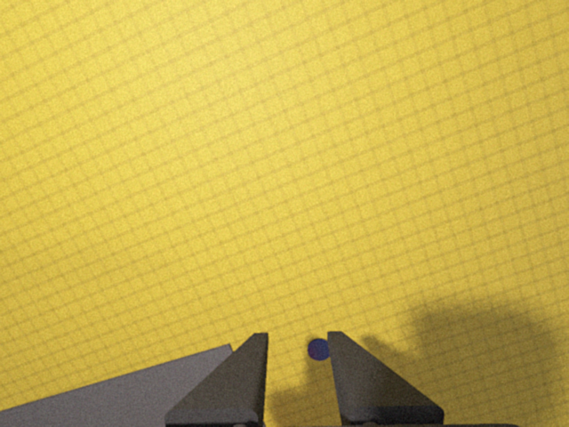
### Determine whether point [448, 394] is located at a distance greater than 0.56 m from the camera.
No

